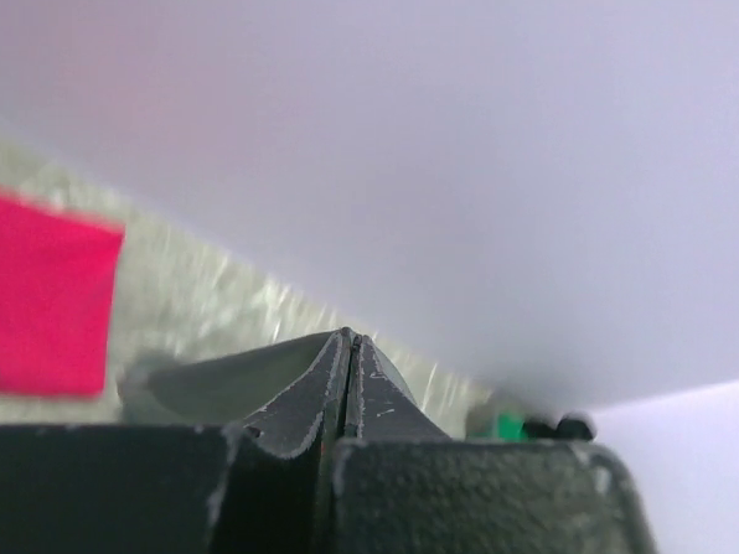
whether the point at (243, 76) is farther from the viewer than the point at (471, 533)
Answer:
Yep
distance camera the point at (164, 321)
Reply in plain English.
Answer:
Around 23.3 in.
Identify the one closer to the camera: the point at (530, 275) or the point at (464, 149). Reply in plain English.
Answer:
Pretty sure it's the point at (464, 149).
